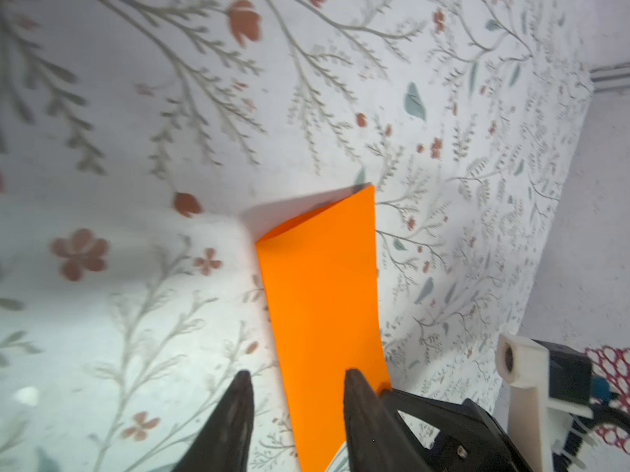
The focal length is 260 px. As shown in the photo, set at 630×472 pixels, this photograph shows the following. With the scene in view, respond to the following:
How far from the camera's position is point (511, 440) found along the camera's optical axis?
22.2cm

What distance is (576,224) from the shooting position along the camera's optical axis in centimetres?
56.7

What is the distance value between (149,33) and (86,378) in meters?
0.123

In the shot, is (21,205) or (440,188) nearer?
(21,205)

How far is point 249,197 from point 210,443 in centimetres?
9.1

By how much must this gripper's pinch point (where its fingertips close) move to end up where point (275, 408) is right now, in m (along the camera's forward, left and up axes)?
(0.075, 0.020, -0.054)

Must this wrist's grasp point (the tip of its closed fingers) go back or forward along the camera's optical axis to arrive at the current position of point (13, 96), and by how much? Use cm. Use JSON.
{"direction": "back", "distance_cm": 2.3}

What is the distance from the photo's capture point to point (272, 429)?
0.172 metres

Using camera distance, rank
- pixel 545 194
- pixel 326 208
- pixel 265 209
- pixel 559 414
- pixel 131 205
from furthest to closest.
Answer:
pixel 545 194 > pixel 559 414 > pixel 326 208 > pixel 265 209 > pixel 131 205

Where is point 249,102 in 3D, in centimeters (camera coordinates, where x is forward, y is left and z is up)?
(11.6, 2.9, 5.6)

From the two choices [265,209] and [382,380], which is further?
[382,380]

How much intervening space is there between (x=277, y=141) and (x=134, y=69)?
6.1 cm

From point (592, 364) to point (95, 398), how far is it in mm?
290

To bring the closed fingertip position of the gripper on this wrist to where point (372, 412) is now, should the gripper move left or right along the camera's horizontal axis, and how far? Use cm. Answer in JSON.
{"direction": "right", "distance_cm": 2.1}

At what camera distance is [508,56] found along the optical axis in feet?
0.874

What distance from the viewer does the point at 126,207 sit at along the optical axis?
9.5 cm

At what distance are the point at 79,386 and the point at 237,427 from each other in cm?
7.6

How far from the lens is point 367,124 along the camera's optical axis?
0.541 feet

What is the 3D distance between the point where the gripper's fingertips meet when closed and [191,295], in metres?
0.061

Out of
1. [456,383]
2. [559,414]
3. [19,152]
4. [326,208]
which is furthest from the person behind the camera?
[456,383]

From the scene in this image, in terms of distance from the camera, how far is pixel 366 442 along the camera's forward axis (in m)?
0.070

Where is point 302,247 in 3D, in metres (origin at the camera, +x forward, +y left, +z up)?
(0.152, 0.008, -0.006)

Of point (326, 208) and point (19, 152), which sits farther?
point (326, 208)

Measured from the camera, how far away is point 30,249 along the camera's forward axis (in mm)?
81

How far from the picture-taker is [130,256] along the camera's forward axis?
0.099m

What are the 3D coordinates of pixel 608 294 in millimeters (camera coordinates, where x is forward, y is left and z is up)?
(533, -555, -102)

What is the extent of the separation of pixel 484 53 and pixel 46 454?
367 mm
